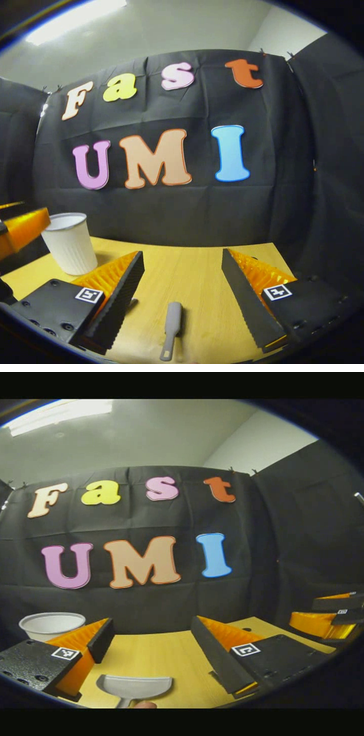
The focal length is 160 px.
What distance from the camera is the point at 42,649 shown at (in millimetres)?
44

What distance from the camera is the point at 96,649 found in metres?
0.076

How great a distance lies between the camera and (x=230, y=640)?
0.089 metres

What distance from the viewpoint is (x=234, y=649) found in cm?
6.8

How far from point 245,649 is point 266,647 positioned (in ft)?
0.043

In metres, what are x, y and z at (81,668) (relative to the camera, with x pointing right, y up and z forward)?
(-0.050, -0.073, 0.052)

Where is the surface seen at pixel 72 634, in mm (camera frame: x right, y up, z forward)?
(-71, -64, 77)

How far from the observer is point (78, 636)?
77 millimetres

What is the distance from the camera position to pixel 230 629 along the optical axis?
0.102 m

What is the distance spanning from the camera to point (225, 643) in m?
0.086

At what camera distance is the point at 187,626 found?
2.218ft

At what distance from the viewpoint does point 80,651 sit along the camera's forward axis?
0.202 ft

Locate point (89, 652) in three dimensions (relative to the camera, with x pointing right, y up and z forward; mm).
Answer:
(-53, -71, 69)
